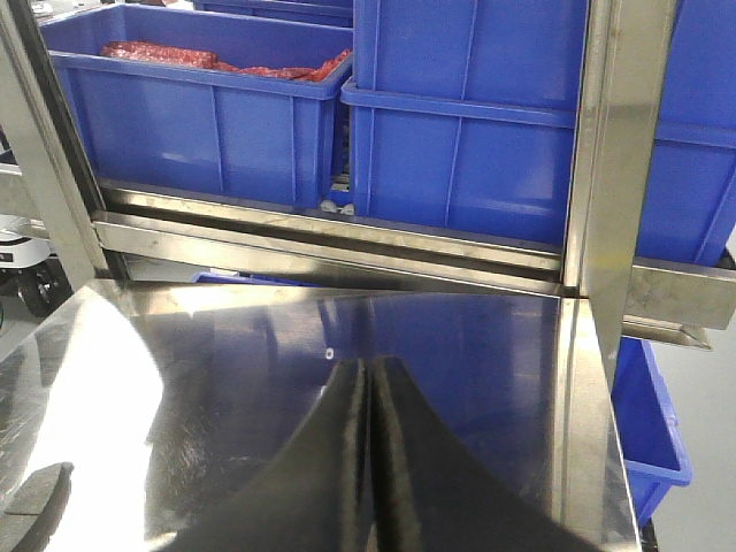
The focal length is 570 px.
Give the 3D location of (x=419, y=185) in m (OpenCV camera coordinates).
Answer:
(0.062, -0.089, 0.694)

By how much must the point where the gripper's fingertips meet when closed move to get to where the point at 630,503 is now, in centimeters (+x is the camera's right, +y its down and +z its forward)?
(18.5, 14.2, 28.4)

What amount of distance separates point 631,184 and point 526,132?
0.14 m

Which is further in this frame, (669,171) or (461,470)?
(669,171)

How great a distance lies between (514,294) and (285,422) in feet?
0.97

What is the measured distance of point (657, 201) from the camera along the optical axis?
0.64 meters

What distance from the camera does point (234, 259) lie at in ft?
2.32

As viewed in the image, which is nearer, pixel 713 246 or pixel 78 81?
pixel 713 246

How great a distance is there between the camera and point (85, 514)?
42.9 cm

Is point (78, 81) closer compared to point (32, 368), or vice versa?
point (32, 368)

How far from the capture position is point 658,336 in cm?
68.9

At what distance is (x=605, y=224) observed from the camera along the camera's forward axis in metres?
0.56

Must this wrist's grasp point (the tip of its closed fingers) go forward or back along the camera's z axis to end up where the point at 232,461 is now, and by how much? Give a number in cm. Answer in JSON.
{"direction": "forward", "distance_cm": 34.0}

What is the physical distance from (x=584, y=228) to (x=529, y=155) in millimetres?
118

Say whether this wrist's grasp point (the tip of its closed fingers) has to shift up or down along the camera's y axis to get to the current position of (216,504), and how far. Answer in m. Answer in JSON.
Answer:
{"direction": "down", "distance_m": 0.154}

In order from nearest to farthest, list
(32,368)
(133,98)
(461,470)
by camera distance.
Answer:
1. (461,470)
2. (32,368)
3. (133,98)

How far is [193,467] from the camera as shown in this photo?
0.46 metres

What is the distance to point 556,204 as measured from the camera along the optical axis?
2.197 feet

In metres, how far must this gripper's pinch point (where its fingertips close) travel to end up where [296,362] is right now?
0.45

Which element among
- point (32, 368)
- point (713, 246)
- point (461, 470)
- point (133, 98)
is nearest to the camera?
point (461, 470)

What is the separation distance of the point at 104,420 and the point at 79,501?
0.280 ft

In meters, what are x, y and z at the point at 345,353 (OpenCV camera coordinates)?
(-0.023, 0.095, 0.569)

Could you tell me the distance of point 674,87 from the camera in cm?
57.0

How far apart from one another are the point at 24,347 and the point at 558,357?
1.819 ft

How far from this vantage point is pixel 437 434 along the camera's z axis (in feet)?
0.28

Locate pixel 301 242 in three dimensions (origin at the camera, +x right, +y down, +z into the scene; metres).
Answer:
(-0.081, -0.020, 0.688)

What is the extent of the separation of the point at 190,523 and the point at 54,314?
37.4 cm
